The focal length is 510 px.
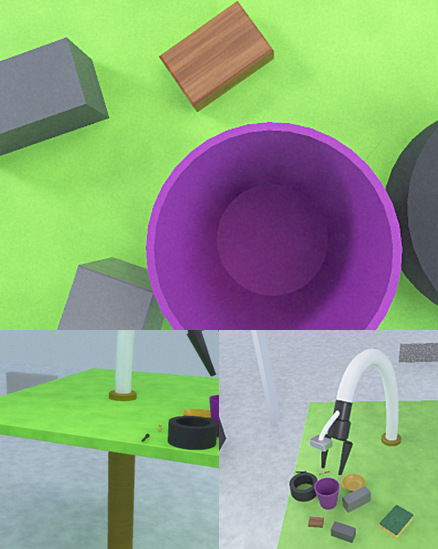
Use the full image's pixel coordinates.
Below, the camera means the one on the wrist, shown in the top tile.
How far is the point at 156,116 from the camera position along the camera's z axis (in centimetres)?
28.0

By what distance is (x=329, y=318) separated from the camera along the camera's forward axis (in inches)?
7.98

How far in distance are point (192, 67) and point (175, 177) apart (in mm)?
95

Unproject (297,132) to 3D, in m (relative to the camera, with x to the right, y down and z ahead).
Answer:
(0.028, -0.012, 0.183)

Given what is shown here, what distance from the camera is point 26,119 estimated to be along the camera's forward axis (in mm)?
250

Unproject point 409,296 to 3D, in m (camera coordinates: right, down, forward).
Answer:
(0.096, 0.066, 0.256)

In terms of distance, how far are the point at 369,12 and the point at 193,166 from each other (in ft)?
0.479

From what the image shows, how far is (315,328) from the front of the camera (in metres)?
0.202

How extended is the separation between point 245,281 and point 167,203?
0.092 meters

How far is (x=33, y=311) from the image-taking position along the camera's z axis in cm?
27.5

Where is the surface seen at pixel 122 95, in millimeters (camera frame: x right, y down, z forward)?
(-54, -38, 283)

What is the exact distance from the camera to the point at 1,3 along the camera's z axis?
29.7 centimetres

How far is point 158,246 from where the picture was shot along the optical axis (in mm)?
188

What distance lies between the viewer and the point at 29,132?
262mm

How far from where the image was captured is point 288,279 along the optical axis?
259mm
